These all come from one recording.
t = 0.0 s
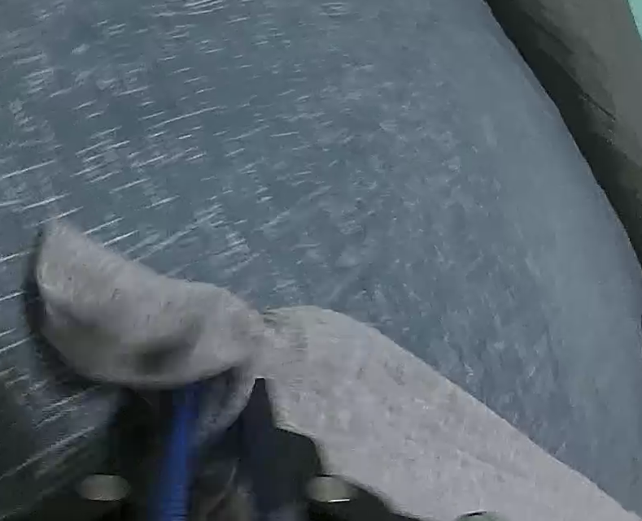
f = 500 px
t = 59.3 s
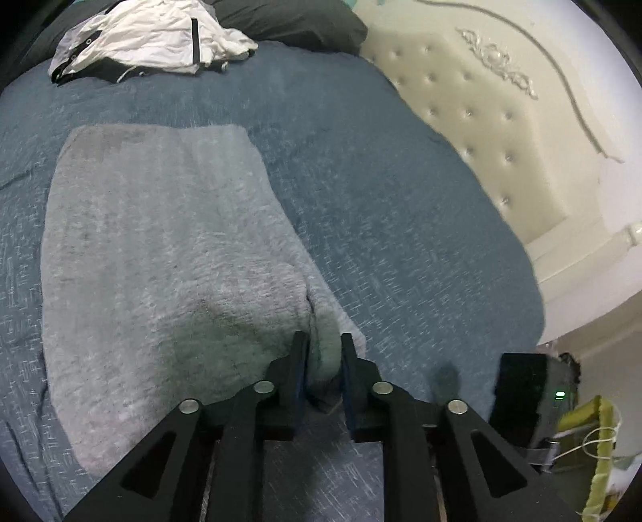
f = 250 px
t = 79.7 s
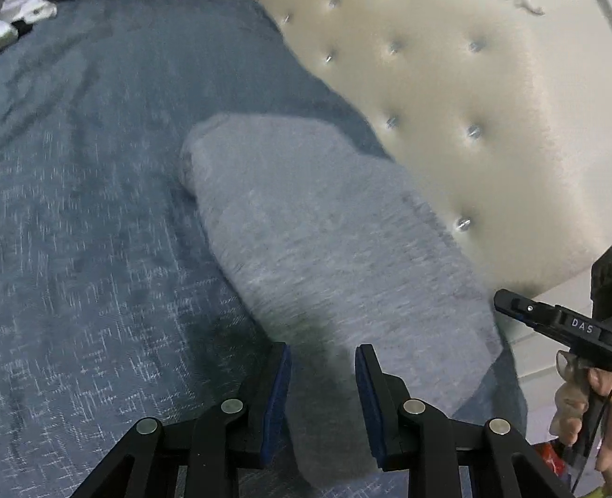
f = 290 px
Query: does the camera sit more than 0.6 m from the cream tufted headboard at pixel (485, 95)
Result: nope
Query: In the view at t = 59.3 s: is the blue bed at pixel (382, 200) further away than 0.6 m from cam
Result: nope
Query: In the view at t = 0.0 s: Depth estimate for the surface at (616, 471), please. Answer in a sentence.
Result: The z-distance from the camera to the surface at (616, 471) is 0.40 m.
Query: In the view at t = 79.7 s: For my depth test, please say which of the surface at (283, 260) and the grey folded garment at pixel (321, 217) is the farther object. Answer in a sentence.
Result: As for the surface at (283, 260) and the grey folded garment at pixel (321, 217), the farther away is the grey folded garment at pixel (321, 217).
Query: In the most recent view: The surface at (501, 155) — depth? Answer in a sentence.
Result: The surface at (501, 155) has a depth from the camera of 0.31 m.
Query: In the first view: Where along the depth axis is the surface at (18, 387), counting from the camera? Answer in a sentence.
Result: The camera is separated from the surface at (18, 387) by 0.10 m.
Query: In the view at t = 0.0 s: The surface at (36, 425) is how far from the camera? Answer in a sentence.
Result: From the lens, the surface at (36, 425) is about 0.10 m away.
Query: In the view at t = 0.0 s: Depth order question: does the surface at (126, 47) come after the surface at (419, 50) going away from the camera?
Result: nope
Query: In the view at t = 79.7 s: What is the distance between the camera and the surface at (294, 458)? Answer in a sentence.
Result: The surface at (294, 458) lies at roughly 0.15 m from the camera.
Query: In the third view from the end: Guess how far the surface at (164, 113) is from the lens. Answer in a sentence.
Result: The camera sees the surface at (164, 113) at a depth of 0.16 m.
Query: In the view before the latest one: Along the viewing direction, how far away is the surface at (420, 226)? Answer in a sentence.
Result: Along the camera's viewing axis, the surface at (420, 226) is 0.40 m out.
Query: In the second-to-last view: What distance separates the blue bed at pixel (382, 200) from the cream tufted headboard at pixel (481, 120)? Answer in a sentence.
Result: The real-world distance between the blue bed at pixel (382, 200) and the cream tufted headboard at pixel (481, 120) is approximately 0.57 m.
